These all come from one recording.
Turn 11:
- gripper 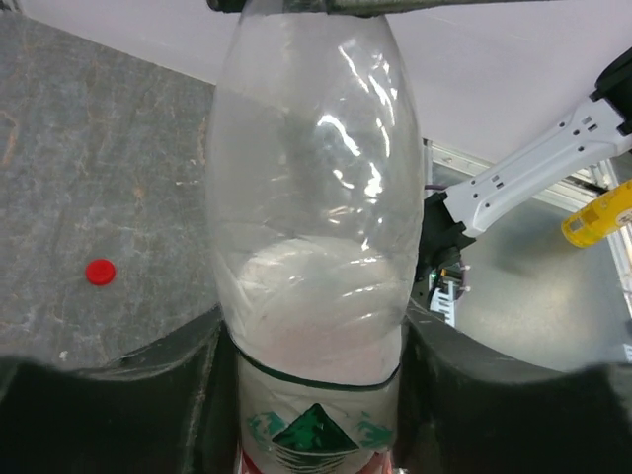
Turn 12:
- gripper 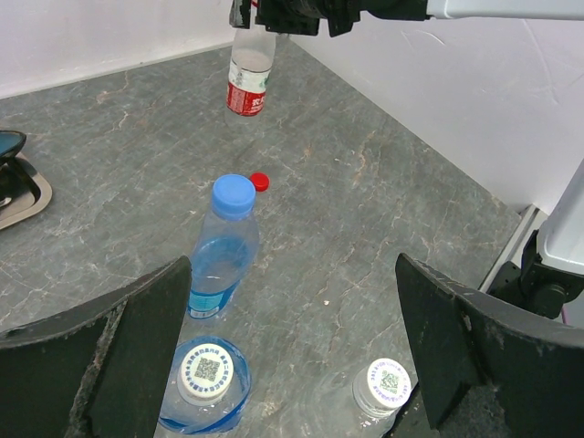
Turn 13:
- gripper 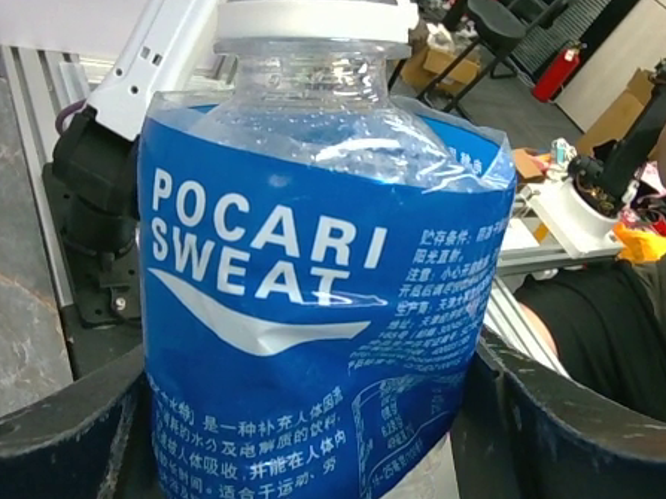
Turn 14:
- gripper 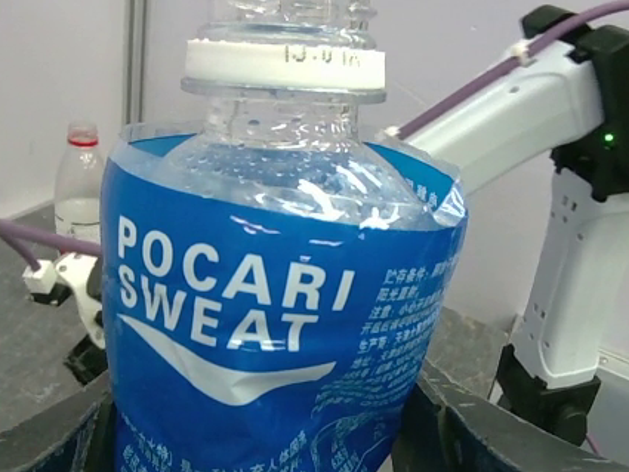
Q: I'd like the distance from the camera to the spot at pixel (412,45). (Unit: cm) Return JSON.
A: {"result_cm": 80.8}
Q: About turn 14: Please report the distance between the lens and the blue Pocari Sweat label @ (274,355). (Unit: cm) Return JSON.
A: {"result_cm": 7.5}
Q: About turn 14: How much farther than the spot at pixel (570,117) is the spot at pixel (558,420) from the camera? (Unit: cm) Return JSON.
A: {"result_cm": 15.3}
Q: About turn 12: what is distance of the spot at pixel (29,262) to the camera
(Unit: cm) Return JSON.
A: {"result_cm": 40.8}
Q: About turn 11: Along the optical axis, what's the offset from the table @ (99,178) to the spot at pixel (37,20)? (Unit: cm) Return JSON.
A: {"result_cm": 11.2}
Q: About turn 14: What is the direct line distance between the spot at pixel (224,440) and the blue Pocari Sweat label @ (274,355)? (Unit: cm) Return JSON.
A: {"result_cm": 1.5}
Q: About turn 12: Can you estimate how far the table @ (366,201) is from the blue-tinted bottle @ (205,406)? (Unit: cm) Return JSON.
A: {"result_cm": 47.0}
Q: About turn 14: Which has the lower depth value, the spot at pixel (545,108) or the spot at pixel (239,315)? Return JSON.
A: {"result": "spot at pixel (239,315)"}
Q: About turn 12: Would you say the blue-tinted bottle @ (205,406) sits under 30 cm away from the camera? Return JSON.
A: {"result": true}
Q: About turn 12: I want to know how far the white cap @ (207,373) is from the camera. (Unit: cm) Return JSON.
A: {"result_cm": 19.7}
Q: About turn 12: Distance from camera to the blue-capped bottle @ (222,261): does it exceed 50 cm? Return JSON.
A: {"result": false}
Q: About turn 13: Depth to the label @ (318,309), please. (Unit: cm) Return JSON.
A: {"result_cm": 8.0}
